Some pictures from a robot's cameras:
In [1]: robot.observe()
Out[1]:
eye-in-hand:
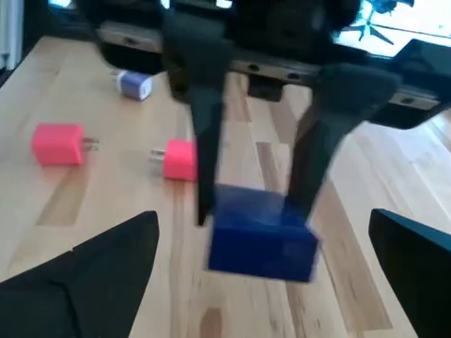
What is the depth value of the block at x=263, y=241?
around 93 mm

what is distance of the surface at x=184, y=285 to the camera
around 252 mm

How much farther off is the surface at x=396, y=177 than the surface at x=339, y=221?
around 66 mm

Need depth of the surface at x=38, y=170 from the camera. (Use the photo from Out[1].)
around 313 mm

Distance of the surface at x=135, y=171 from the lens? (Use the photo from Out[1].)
around 331 mm

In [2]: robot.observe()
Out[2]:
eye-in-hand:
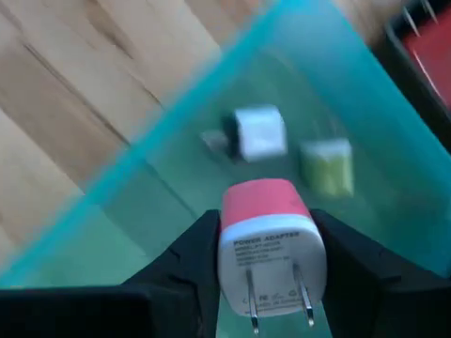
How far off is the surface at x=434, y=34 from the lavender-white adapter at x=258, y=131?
around 130 mm

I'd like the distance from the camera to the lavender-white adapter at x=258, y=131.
around 189 mm

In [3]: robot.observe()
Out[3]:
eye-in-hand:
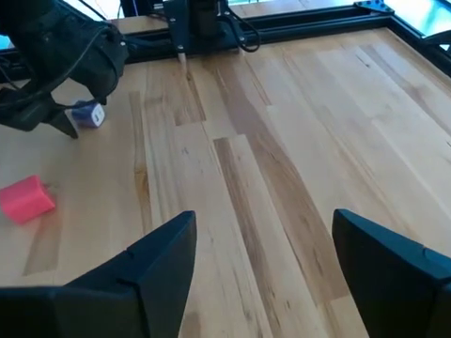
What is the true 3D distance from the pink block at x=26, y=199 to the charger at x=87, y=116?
around 142 mm

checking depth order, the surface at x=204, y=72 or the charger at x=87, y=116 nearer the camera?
the charger at x=87, y=116

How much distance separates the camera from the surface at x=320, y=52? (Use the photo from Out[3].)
around 543 mm

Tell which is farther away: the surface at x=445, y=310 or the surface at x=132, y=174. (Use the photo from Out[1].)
the surface at x=132, y=174

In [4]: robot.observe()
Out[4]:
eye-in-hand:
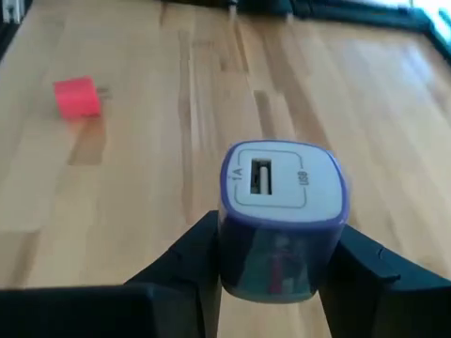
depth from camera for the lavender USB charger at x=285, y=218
around 64 mm

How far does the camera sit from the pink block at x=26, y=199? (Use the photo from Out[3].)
around 325 mm

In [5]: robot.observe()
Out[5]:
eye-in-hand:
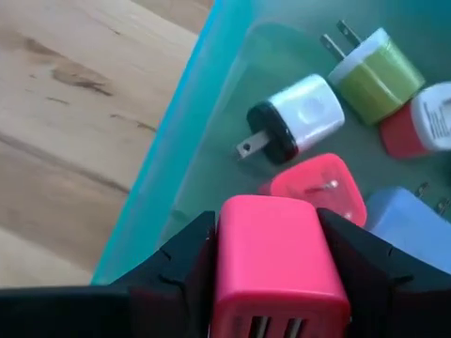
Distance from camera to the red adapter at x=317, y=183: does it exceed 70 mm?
yes

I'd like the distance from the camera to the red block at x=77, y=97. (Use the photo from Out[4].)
around 332 mm

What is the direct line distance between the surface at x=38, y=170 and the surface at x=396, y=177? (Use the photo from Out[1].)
around 419 mm

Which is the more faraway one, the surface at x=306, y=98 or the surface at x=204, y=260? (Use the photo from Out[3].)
the surface at x=306, y=98

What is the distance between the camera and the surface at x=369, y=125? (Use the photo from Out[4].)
around 423 mm

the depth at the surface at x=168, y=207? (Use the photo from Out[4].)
around 304 mm

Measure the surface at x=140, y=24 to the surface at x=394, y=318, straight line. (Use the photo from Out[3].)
around 674 mm

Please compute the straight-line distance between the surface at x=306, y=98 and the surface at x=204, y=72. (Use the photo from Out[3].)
around 176 mm

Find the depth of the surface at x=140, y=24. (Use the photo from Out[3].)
around 621 mm

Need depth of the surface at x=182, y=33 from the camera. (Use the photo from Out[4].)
around 484 mm

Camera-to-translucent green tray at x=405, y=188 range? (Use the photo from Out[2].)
around 234 mm

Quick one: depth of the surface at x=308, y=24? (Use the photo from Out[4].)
around 566 mm

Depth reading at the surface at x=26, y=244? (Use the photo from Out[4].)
around 264 mm

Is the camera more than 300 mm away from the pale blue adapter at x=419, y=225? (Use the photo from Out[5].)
no

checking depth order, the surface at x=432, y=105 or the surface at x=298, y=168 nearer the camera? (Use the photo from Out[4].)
the surface at x=298, y=168

